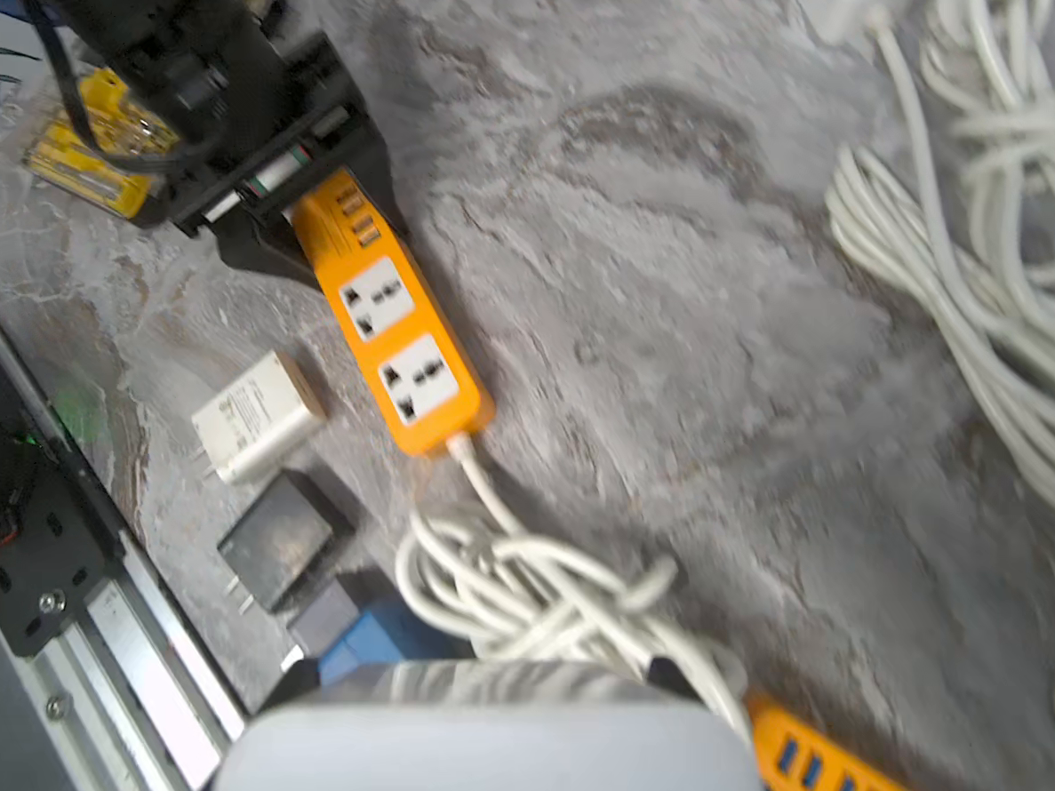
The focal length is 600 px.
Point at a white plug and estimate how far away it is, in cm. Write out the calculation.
Position in the image: (261, 416)
Opposite edges: (209, 457), (305, 382)
Span in pixels = √((305 - 209)² + (457 - 382)²) = 122 px
Actual span ≈ 6.3 cm
Depth = focal length × actual span / span in pixels = 600 × 6.3 / 122 = 31.0 cm
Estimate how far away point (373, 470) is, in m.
0.328
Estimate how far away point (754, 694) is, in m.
0.265
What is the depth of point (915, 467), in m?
0.284
